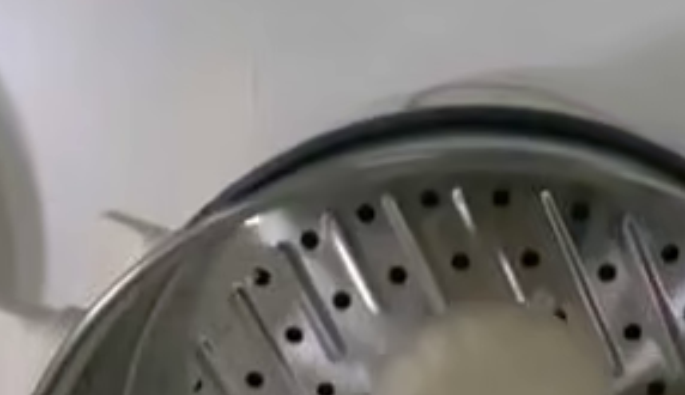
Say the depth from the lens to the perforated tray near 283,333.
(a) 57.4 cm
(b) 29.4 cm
(b) 29.4 cm
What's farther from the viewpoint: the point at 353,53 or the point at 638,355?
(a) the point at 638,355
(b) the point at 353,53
(b) the point at 353,53
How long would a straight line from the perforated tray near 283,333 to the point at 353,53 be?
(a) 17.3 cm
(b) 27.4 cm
(a) 17.3 cm
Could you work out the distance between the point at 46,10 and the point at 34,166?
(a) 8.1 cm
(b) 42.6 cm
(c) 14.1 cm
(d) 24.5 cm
(a) 8.1 cm
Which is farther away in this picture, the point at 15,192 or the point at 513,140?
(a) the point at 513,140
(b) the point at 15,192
(b) the point at 15,192
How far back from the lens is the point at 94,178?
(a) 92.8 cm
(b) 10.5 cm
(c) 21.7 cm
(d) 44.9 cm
(d) 44.9 cm
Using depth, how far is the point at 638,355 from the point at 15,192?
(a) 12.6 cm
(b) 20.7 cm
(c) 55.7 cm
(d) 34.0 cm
(d) 34.0 cm
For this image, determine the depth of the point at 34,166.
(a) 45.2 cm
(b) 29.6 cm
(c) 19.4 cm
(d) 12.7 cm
(a) 45.2 cm
